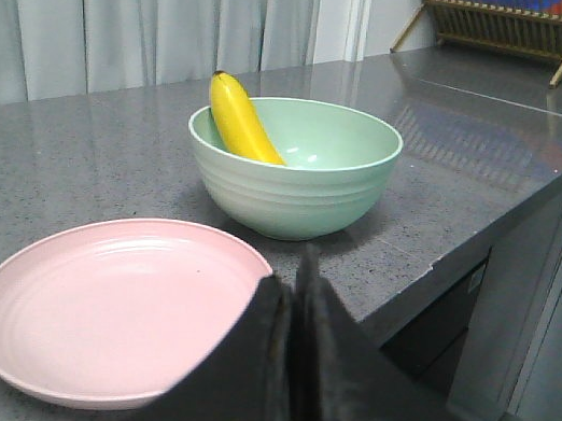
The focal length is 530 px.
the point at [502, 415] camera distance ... 133 centimetres.
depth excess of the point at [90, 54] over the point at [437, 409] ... 77 centimetres.
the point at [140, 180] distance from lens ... 59 centimetres.
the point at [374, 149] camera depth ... 53 centimetres.
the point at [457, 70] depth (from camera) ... 130 centimetres.
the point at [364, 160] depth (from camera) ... 54 centimetres.
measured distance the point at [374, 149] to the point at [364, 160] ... 2 centimetres.
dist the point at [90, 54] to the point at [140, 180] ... 36 centimetres.
